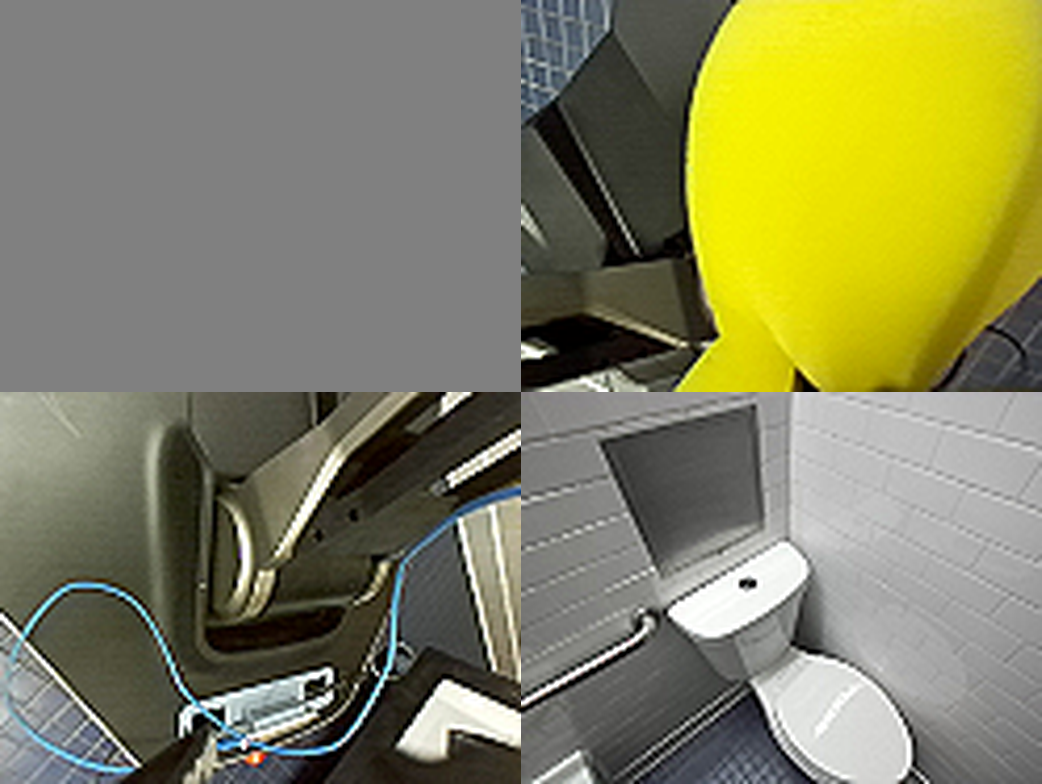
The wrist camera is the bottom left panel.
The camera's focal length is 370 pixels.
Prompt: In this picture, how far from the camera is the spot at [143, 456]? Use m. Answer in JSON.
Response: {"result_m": 0.327}

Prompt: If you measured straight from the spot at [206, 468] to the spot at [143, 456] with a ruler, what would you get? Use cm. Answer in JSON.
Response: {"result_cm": 5.8}

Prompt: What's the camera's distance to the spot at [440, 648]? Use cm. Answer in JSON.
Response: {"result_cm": 140.6}

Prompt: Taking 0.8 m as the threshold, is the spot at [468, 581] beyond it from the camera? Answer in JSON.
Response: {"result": true}

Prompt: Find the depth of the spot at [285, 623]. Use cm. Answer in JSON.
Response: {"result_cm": 47.1}

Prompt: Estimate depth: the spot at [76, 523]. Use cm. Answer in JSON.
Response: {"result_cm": 30.3}

